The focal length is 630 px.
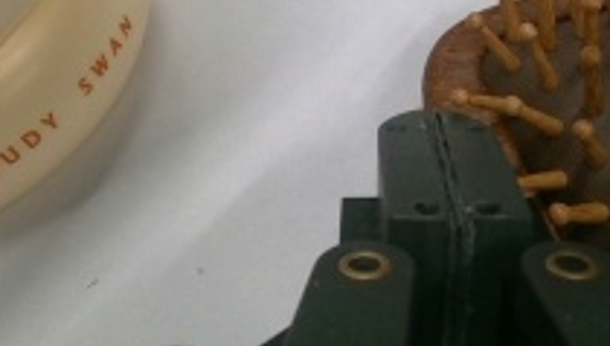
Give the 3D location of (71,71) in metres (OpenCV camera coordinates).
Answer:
(-0.041, -0.018, 0.114)

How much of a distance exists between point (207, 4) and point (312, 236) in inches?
2.46

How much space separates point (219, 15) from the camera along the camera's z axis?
0.146m

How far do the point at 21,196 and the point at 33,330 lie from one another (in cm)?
2.7

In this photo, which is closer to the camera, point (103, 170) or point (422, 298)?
point (422, 298)

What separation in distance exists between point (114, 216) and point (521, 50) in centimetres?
8.2

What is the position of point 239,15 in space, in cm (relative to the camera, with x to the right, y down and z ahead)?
(-1.5, -3.6, 14.5)

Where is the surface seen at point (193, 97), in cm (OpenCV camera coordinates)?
(-2.4, -1.6, 13.7)

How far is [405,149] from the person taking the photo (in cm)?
8.7

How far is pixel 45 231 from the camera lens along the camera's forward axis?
12.8 centimetres

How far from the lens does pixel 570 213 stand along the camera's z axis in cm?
8.3

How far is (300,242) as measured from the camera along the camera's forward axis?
12.1 centimetres

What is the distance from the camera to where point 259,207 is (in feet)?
0.411

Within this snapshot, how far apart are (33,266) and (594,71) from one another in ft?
0.346

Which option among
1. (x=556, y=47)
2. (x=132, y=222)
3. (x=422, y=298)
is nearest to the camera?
(x=422, y=298)

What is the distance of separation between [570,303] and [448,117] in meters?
0.039

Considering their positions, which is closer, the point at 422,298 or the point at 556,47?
the point at 422,298

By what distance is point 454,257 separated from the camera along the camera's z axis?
0.241 feet

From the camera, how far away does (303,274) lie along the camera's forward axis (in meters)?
0.119

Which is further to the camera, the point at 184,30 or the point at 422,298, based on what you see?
the point at 184,30

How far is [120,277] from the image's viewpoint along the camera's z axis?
122mm

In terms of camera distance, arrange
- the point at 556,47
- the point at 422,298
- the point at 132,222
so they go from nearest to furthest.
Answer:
the point at 422,298 < the point at 556,47 < the point at 132,222
